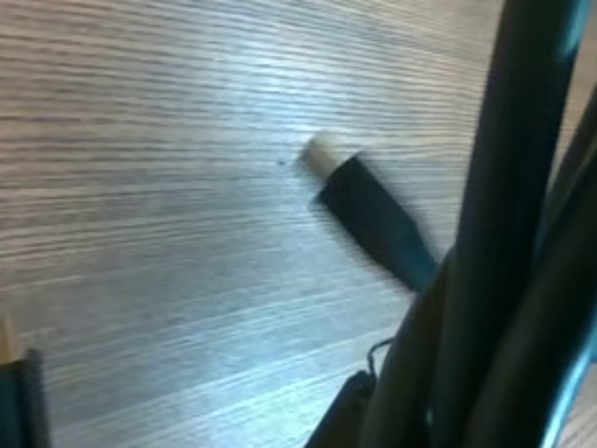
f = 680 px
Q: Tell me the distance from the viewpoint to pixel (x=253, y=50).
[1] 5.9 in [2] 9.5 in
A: [2] 9.5 in
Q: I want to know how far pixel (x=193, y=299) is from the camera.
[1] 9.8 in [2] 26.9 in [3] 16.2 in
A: [1] 9.8 in
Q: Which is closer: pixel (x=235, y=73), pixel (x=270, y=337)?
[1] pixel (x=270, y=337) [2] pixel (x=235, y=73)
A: [2] pixel (x=235, y=73)
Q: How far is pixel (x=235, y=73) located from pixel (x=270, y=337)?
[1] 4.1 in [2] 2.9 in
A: [1] 4.1 in
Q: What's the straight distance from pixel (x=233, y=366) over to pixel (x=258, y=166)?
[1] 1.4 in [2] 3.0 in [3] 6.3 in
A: [2] 3.0 in
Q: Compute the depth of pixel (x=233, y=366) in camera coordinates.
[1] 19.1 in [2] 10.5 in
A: [2] 10.5 in
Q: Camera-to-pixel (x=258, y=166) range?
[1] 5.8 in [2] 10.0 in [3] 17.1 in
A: [2] 10.0 in
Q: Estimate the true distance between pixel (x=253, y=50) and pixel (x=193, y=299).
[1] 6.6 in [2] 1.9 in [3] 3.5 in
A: [3] 3.5 in
